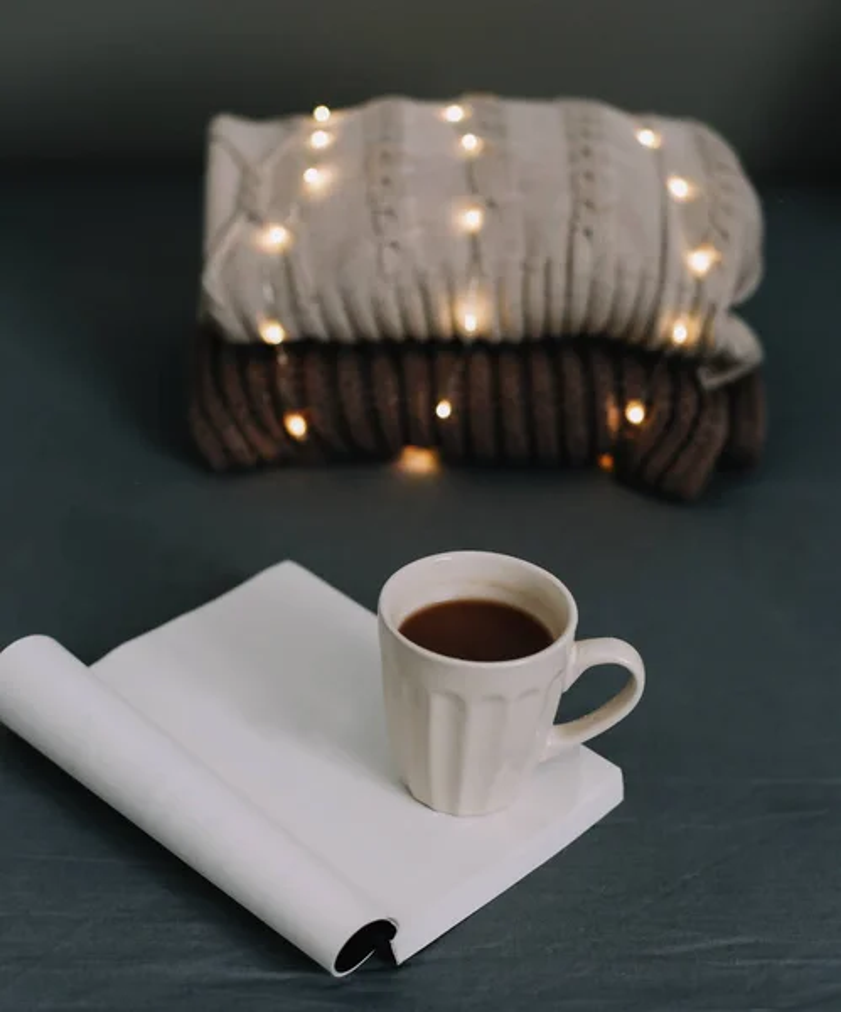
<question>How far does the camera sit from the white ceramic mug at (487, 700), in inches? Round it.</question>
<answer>34</answer>
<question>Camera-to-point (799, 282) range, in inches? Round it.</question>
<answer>56</answer>
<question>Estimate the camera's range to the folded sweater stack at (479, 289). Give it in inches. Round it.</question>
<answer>47</answer>
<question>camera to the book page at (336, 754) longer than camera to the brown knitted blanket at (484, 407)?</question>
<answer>Nope</answer>
